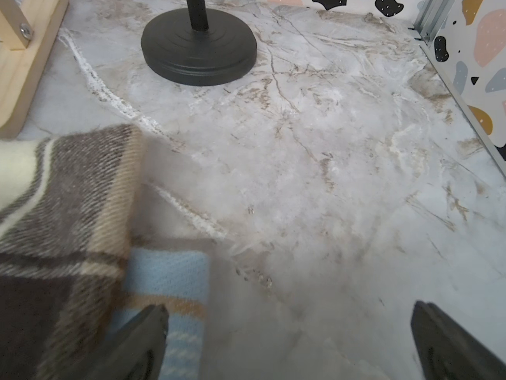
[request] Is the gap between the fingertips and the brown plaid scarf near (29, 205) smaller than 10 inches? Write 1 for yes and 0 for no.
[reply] 1
